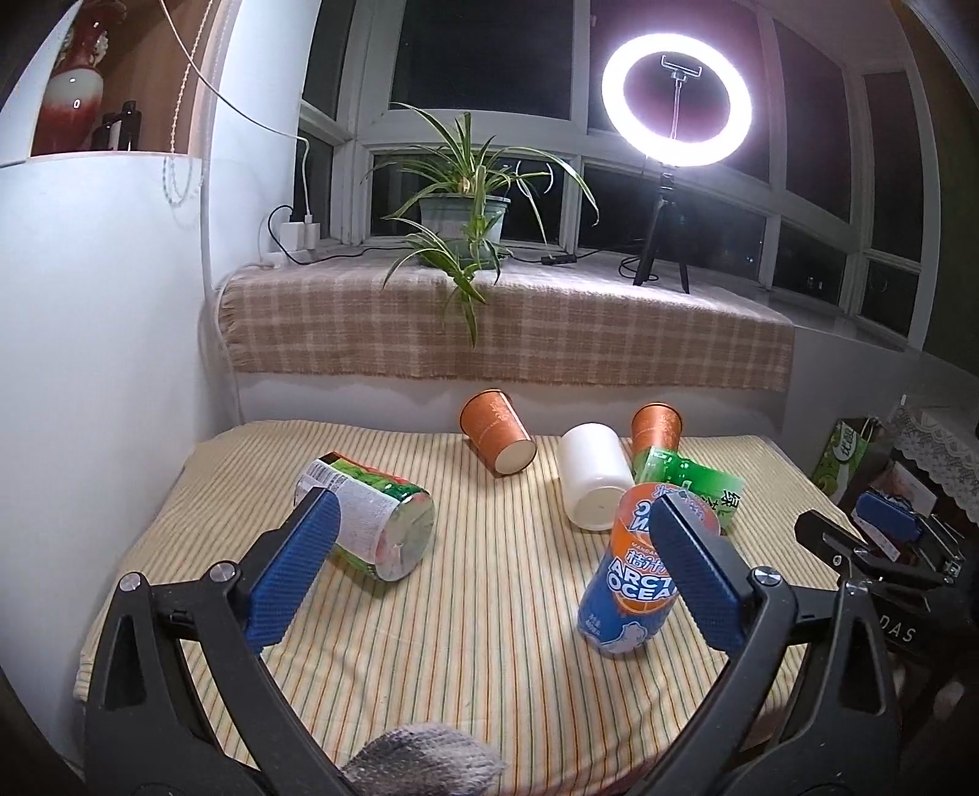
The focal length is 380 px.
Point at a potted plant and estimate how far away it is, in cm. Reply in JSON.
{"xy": [453, 183], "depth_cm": 51.6}
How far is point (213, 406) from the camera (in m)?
0.465
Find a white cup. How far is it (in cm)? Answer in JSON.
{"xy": [593, 465], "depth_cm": 33.5}
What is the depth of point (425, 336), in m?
0.474
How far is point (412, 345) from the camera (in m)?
0.479
